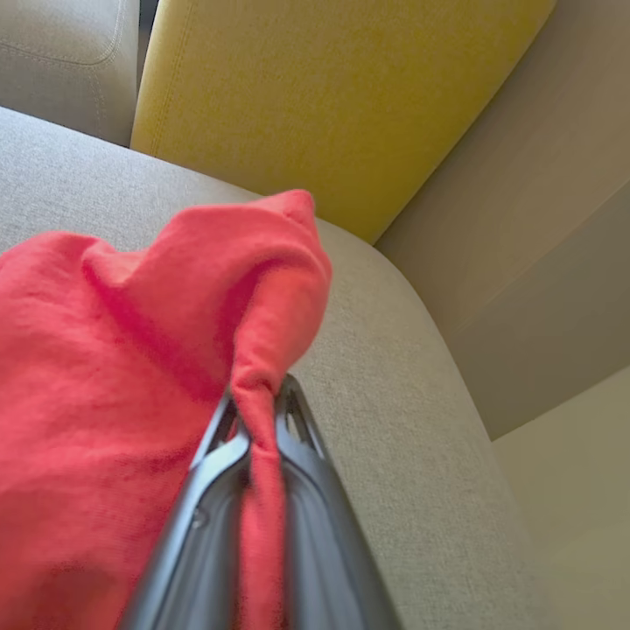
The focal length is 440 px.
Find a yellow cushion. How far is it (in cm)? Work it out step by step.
Pixel: (311, 94)
Opposite edges: (135, 121), (472, 121)
Apparent size = 472 − 135 = 337 px
Physical size ≈ 32.7 cm
Depth = focal length × physical size ÷ apparent size = 440 × 32.7 ÷ 337 = 42.7 cm
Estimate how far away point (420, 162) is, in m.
0.446
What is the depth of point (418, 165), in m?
0.450
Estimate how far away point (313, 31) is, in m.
0.358
